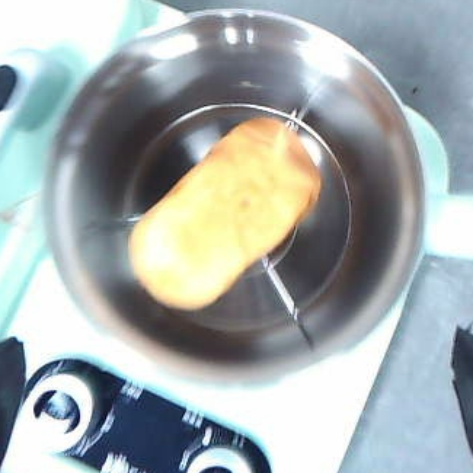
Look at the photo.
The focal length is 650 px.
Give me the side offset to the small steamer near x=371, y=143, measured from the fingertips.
Close to 53 mm to the right.

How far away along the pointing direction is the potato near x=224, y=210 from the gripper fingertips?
Approximately 138 mm.

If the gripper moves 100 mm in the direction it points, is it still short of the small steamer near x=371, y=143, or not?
Yes.

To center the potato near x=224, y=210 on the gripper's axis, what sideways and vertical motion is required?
You'd move 6 mm to the left and 27 mm down.

